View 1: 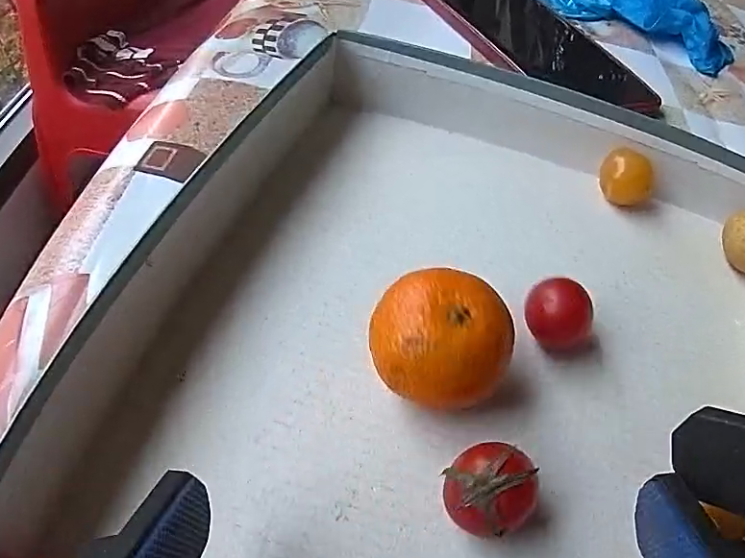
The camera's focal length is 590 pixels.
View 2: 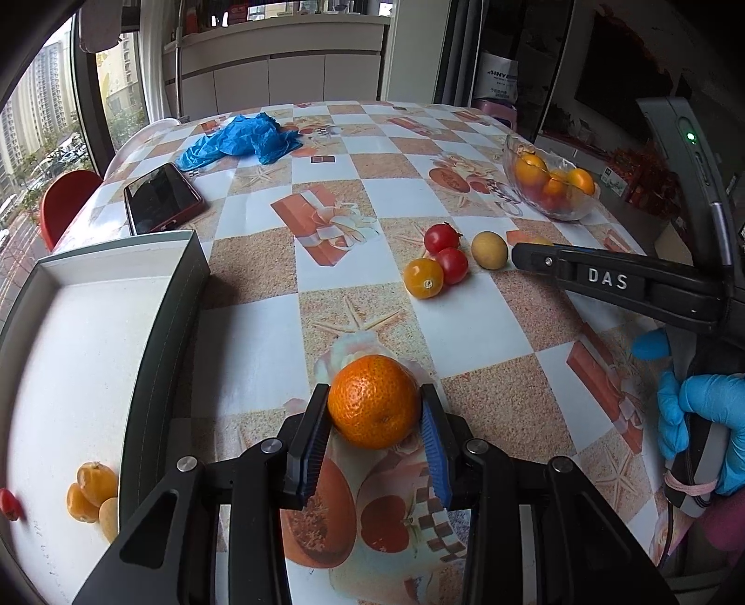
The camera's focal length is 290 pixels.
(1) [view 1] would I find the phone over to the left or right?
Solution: right
